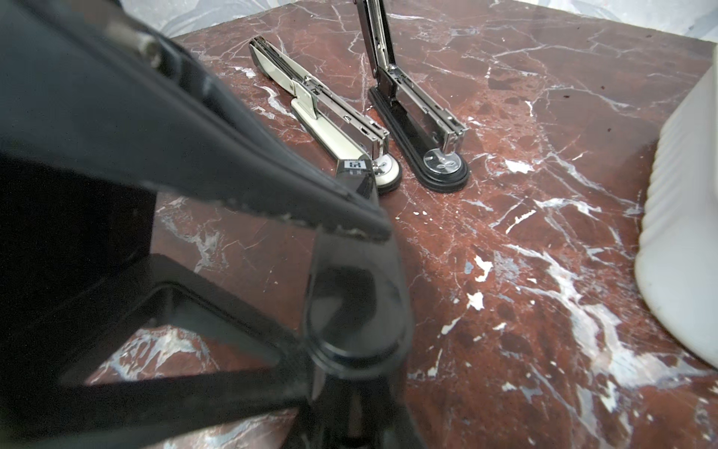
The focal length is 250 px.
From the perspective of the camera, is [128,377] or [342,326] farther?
[128,377]

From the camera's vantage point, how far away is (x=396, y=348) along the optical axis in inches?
2.14

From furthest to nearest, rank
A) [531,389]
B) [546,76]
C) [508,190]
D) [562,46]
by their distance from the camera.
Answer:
1. [562,46]
2. [546,76]
3. [508,190]
4. [531,389]

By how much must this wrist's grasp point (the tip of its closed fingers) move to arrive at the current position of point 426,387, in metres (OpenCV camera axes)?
(0.039, 0.024, 0.030)

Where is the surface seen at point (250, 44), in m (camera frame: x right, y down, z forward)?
(-0.122, -0.211, 0.313)

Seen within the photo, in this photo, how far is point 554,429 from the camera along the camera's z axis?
11.2 cm

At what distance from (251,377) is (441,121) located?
0.616 feet

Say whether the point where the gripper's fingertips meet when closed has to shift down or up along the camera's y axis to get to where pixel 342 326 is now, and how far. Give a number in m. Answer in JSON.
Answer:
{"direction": "up", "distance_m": 0.030}

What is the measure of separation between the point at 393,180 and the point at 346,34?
0.323 m

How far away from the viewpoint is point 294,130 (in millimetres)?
256

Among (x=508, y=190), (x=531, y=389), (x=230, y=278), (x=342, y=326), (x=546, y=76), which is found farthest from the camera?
(x=546, y=76)

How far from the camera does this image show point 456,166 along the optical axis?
7.76 inches

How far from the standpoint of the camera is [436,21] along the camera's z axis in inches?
16.15

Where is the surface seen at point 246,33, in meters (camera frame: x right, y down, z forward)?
(-0.174, -0.304, 0.427)

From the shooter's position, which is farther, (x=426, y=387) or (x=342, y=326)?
(x=426, y=387)

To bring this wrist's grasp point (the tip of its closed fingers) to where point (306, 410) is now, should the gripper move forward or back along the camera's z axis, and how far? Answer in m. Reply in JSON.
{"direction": "back", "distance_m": 0.026}

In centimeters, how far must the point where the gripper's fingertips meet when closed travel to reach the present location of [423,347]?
5.8

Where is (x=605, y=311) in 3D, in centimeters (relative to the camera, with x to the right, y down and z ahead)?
(14.2, 4.4, 14.0)

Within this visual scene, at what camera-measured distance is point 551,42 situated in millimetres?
338

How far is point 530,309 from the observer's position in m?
0.143

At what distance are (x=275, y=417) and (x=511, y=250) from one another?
0.163 metres

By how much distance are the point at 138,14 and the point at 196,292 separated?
605 mm

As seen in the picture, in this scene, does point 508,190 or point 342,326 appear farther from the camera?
point 508,190

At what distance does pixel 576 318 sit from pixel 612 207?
9.6 centimetres

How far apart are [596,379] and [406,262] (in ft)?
0.342

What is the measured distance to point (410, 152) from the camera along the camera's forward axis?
0.216 metres

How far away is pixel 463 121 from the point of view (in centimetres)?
24.9
